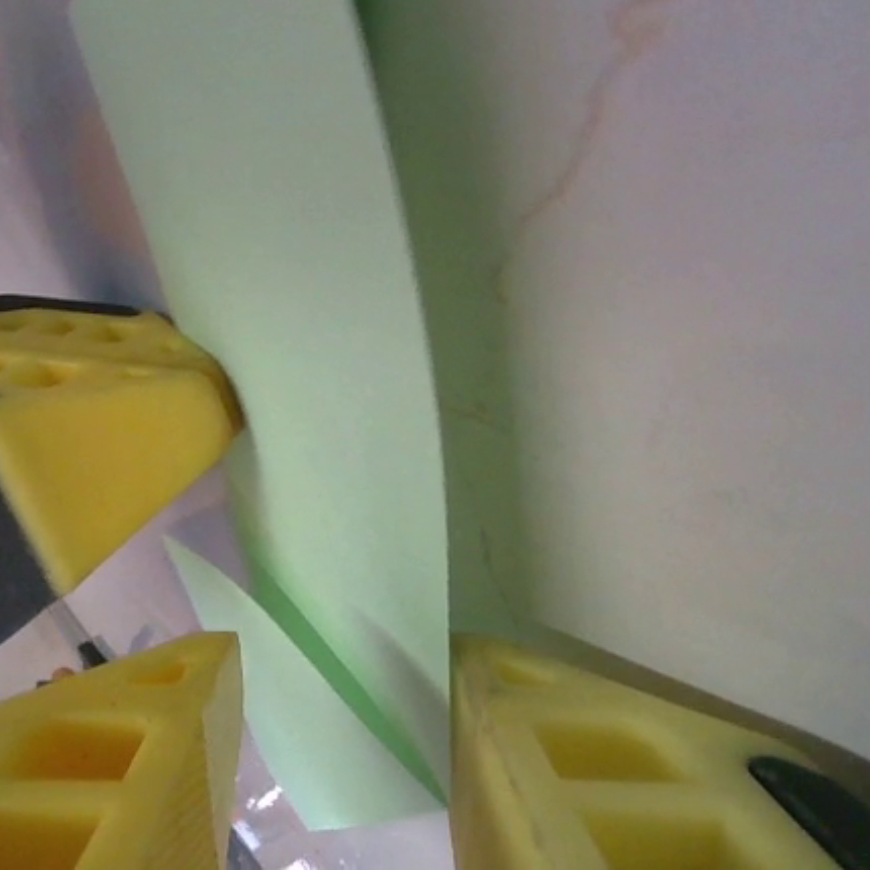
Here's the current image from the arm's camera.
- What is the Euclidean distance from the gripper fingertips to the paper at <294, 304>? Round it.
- 5 centimetres
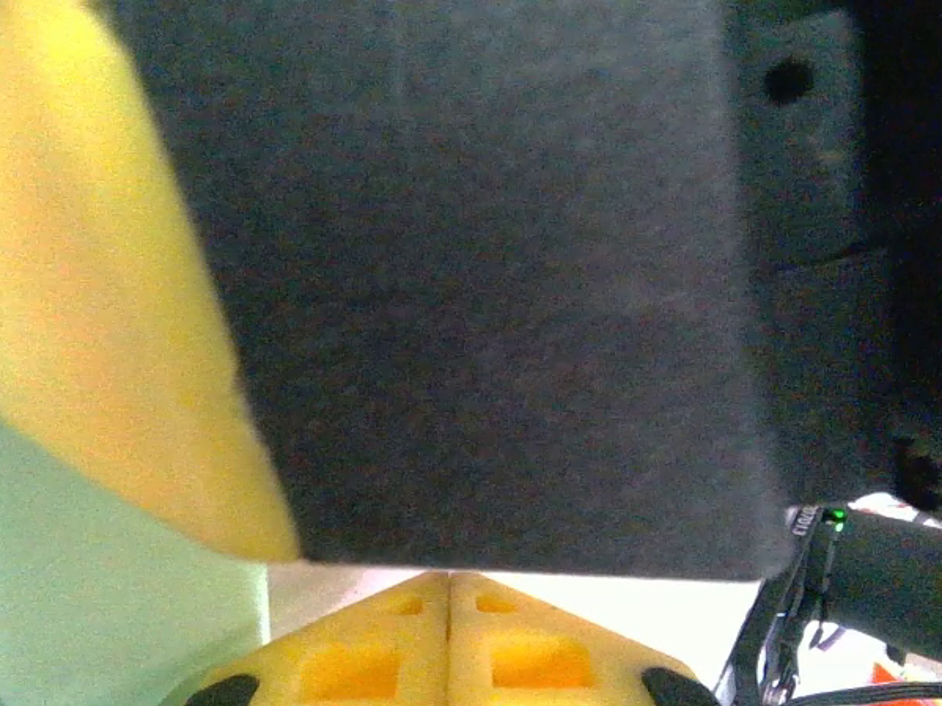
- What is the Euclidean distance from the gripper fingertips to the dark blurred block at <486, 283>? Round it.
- 7 centimetres
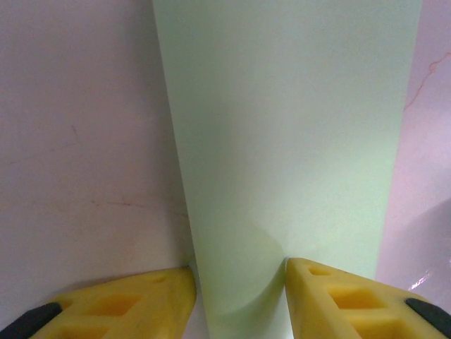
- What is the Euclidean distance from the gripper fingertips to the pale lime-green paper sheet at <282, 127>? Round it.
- 5 centimetres
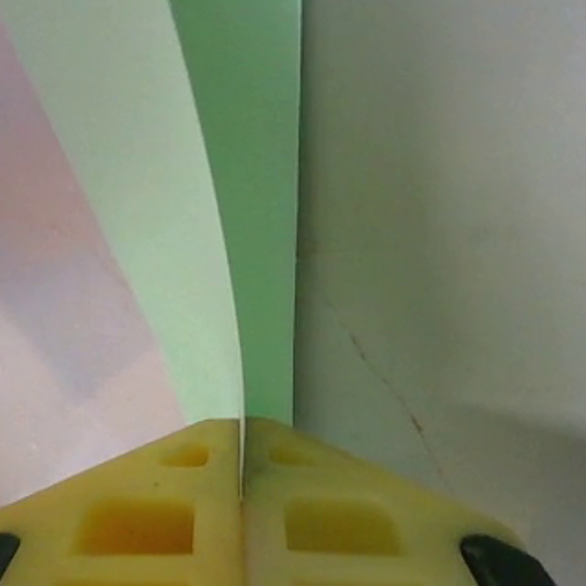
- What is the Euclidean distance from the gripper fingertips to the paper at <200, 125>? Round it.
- 5 centimetres
